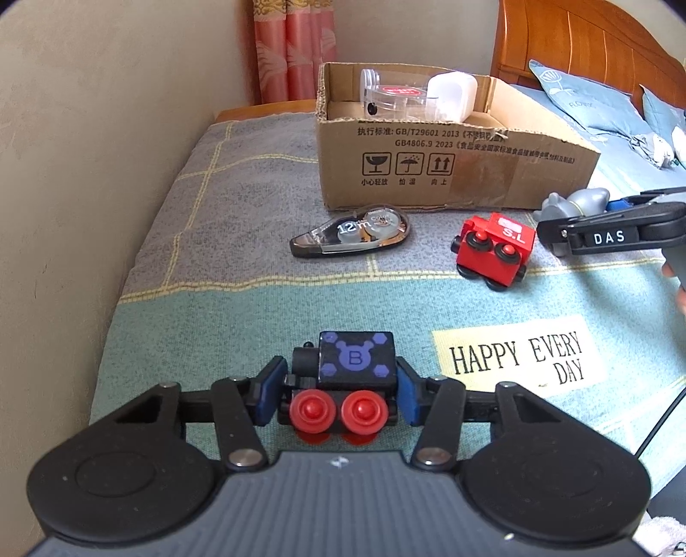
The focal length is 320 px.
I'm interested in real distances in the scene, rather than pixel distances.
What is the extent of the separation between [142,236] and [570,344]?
0.349 metres

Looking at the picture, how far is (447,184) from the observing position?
22.7 cm

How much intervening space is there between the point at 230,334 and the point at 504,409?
0.153 m

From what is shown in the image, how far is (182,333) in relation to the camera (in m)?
0.179

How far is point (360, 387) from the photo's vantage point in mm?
119

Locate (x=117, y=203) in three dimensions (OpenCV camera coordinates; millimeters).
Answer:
(-180, -68, 205)

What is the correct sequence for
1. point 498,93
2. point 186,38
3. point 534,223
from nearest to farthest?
point 534,223
point 186,38
point 498,93

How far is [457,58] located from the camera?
1.089 m

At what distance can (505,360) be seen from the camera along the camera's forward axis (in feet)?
0.543

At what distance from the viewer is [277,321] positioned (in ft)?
0.605

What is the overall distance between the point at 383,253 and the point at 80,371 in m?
0.226

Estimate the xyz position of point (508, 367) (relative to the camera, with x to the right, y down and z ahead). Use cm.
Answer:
(9.7, 4.6, 16.3)

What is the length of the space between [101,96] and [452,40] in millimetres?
1438

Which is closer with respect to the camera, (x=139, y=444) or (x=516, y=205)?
(x=139, y=444)

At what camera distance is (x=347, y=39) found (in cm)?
103.5

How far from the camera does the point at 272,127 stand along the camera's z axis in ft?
1.155

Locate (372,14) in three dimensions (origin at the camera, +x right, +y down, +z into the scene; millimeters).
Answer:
(131, -1119, 944)

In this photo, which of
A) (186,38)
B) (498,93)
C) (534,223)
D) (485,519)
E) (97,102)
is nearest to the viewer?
(485,519)

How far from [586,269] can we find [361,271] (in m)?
0.193

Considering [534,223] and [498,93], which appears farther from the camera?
[498,93]

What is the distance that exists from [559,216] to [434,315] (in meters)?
0.130

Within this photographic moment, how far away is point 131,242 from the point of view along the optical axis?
0.745 ft
